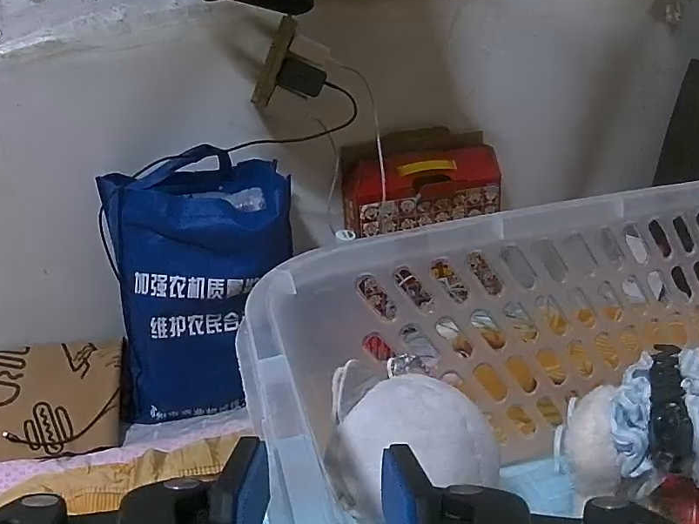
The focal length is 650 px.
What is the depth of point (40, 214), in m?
0.89
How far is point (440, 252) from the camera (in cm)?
27.1
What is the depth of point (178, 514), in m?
0.10
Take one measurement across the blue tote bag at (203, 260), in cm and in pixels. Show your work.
Real size: about 38.6 cm
Endpoints: (186, 150), (227, 411)
Size in the image = sqrt((227 - 186)^2 + (411 - 150)^2) = 264 px
